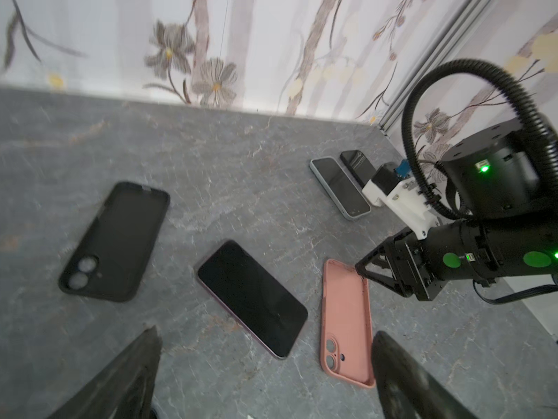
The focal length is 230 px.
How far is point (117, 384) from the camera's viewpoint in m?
0.066

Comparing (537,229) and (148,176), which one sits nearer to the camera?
(537,229)

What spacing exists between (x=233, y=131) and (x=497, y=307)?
0.615 metres

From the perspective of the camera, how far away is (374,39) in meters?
0.599

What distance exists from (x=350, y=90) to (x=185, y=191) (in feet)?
1.865

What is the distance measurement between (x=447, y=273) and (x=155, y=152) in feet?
1.405

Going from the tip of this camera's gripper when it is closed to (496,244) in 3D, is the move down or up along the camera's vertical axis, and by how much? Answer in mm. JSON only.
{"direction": "up", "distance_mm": 21}

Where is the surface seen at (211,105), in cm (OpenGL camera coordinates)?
(-16.1, 23.0, -54.4)

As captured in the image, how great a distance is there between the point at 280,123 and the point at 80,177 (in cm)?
41.5

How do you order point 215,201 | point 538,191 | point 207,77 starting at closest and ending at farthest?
point 538,191 → point 215,201 → point 207,77

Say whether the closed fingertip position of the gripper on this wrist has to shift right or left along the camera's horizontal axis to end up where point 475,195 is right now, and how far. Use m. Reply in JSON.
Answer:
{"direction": "right", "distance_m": 0.171}

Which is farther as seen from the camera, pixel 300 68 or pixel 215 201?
pixel 300 68

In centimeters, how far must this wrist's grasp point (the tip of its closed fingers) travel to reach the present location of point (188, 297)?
21.4

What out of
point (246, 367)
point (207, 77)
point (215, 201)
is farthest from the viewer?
point (207, 77)

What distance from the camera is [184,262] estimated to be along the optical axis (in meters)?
0.297

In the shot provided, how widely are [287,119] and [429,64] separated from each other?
0.465 meters

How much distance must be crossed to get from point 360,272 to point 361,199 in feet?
0.635

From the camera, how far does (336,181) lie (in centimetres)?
50.0

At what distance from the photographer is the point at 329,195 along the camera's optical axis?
18.91 inches

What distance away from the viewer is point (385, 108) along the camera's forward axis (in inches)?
31.90

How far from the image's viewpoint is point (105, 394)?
2.42 inches

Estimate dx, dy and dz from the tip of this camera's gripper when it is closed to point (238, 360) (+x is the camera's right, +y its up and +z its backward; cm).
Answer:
(-4.0, -10.7, -16.6)

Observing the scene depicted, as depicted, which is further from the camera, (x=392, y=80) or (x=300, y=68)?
(x=392, y=80)

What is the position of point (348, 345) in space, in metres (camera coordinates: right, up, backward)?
(0.092, -0.169, -0.320)

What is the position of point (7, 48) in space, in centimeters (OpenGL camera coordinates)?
(-42.6, 23.6, -33.9)

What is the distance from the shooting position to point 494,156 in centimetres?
18.7

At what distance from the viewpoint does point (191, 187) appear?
14.40 inches
